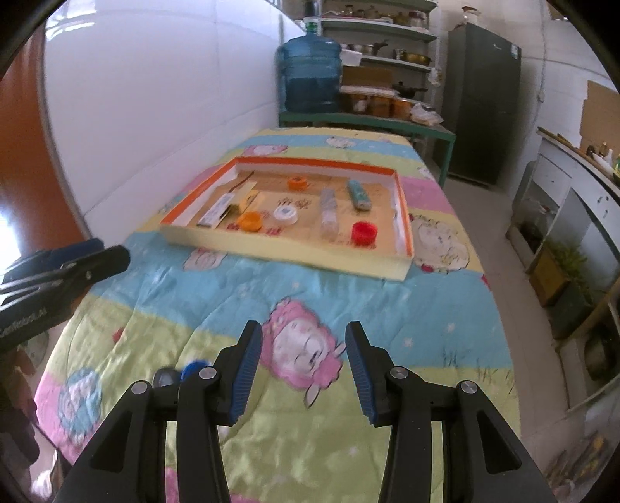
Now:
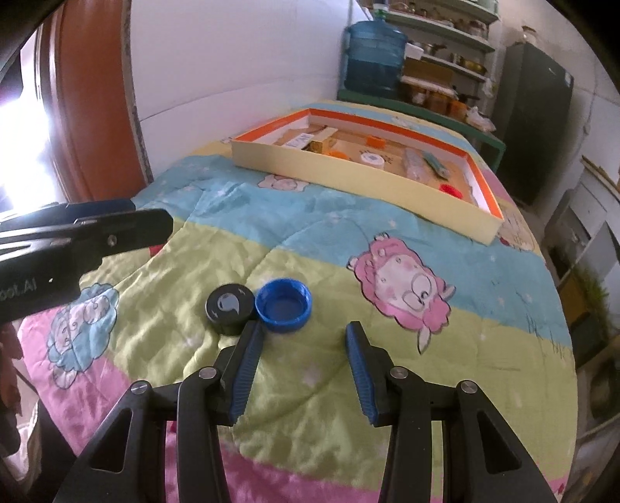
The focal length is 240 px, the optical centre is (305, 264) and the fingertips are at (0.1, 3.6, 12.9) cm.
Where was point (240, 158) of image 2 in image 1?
[169, 238]
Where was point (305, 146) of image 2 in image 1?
[224, 212]
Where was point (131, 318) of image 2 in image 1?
[111, 394]
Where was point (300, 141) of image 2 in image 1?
[220, 206]
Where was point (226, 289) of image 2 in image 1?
[164, 371]
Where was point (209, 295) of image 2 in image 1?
[155, 375]
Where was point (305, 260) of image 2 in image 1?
[218, 338]
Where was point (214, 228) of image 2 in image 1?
[154, 315]
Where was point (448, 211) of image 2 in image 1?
[350, 262]
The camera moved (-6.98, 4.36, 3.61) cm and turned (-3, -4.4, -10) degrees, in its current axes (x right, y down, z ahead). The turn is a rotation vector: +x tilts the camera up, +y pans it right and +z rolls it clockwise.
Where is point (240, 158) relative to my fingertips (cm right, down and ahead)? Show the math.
Same point in image 1: (169, 238)
Lens distortion: too large to triangulate
Depth by eye: about 24.6 cm
Right of the camera: about -7.5 cm
Down from the camera: about -12.2 cm
Offset = (right, down, depth) - fingertips = (-7.5, -12.2, 24.6) - (0.1, 3.6, 12.9) = (-7.6, -15.8, 11.7) cm
Would the fingertips close on that exact spot? no
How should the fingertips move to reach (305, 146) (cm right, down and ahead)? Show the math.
Same point in image 1: (224, 212)
Lens distortion: too large to triangulate
Depth by eye: about 28.1 cm
Right of the camera: about 0.0 cm
Down from the camera: about -15.3 cm
Offset = (right, down, depth) - fingertips = (0.0, -15.3, 28.1) - (0.1, 3.6, 12.9) = (-0.1, -18.9, 15.2) cm
Would the fingertips close on that exact spot? no
